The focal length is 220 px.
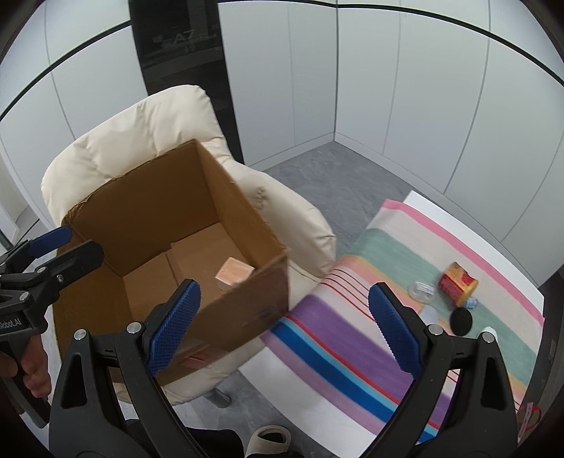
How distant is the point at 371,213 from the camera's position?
1.051 m

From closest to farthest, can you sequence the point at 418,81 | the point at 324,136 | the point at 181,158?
the point at 181,158 < the point at 418,81 < the point at 324,136

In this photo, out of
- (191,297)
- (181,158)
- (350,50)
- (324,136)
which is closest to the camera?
(191,297)

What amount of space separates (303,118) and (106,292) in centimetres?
132.7

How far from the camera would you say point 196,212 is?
434 mm

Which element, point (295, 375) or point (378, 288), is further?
point (295, 375)

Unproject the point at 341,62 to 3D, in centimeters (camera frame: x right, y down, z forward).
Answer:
(37.1, -101.7, 106.5)

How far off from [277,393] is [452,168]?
1.219 metres

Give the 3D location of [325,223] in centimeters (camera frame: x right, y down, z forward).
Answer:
(7.2, 0.1, 36.0)

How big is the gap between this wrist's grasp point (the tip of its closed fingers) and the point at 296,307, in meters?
0.231

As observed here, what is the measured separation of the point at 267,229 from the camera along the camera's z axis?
0.711 feet

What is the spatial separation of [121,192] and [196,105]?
286 mm

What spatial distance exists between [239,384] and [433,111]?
1.455 m

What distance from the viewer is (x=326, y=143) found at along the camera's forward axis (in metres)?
1.522

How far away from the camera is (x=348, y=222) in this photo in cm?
102.2

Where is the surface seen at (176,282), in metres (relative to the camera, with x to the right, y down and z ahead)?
(-0.218, 0.122, 0.393)

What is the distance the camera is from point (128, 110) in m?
0.388

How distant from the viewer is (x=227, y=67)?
2.576ft

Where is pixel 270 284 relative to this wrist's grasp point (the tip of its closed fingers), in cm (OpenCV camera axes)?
(-1.3, 2.5, 8.3)

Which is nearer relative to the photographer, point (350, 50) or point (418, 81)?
point (418, 81)

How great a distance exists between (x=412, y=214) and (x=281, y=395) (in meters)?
0.440

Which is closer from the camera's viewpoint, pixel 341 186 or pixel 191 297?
pixel 191 297

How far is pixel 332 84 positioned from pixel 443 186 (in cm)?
94.1

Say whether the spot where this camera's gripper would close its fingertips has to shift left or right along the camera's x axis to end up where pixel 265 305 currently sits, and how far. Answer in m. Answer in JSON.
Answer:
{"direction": "left", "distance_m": 0.022}

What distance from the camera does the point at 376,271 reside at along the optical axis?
349 millimetres

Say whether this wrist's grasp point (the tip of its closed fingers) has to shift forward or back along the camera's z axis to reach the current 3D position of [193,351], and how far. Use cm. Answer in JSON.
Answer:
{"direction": "forward", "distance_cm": 8.7}

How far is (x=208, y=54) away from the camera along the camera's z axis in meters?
0.690
